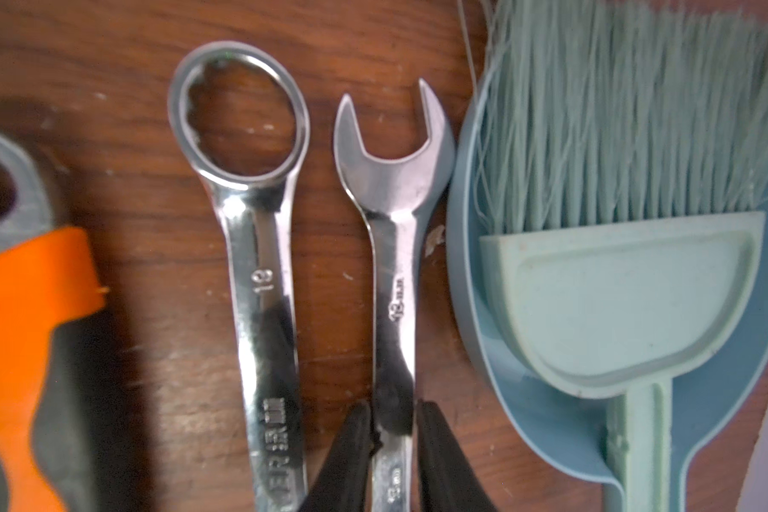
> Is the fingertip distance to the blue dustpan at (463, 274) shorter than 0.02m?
No
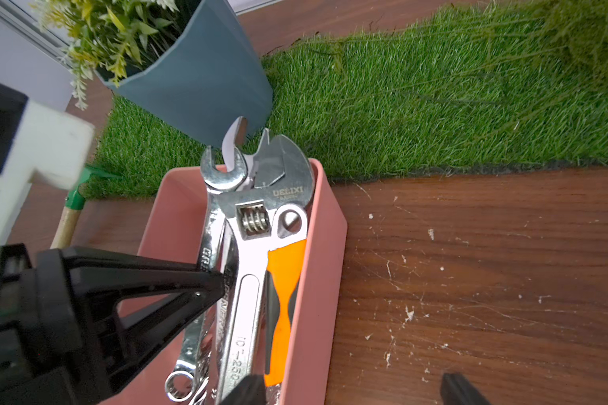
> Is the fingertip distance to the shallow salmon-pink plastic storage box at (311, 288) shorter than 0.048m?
No
